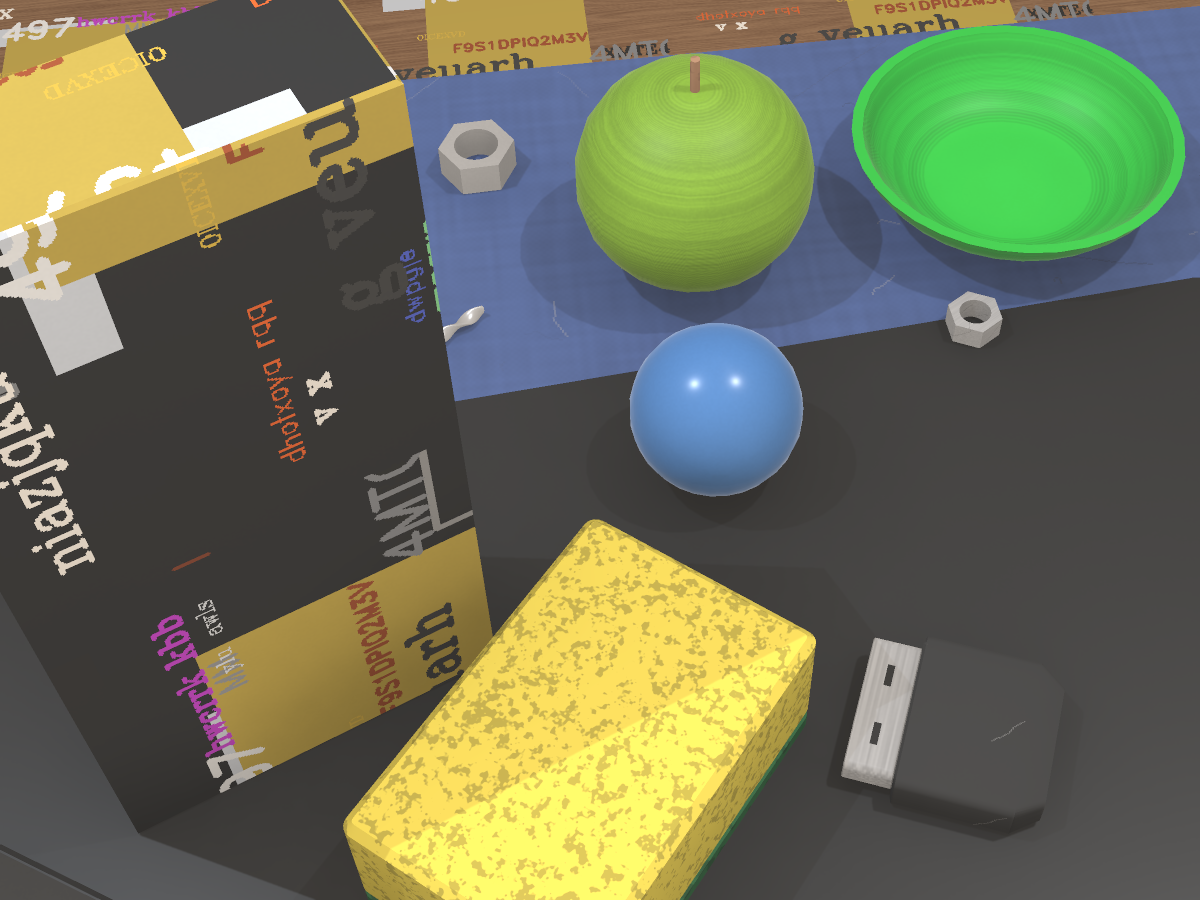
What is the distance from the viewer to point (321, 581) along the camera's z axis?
362 millimetres

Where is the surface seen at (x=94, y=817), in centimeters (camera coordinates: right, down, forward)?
(-11.4, 8.3, 39.9)

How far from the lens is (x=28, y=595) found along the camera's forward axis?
31.9 cm

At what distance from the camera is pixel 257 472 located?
327 millimetres

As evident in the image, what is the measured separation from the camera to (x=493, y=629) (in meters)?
0.425

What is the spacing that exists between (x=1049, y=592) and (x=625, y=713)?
0.121 metres

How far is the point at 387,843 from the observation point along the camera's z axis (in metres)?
0.352

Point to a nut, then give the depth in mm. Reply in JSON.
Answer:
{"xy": [977, 310], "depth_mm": 477}

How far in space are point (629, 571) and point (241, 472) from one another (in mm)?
99

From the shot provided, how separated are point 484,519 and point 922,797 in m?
0.130

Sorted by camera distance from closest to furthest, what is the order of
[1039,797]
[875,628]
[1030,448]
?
[1039,797] < [875,628] < [1030,448]

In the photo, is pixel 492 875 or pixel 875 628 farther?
pixel 875 628

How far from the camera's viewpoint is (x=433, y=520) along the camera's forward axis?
366mm

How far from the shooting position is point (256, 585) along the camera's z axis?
1.154ft

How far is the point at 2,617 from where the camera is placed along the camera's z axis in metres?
0.432

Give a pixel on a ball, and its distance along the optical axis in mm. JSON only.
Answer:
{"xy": [716, 409], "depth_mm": 415}

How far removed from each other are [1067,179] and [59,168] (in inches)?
12.68

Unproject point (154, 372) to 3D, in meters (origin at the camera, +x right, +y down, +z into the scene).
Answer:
(-0.074, -0.013, 0.295)

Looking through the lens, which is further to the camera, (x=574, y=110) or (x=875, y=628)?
(x=574, y=110)
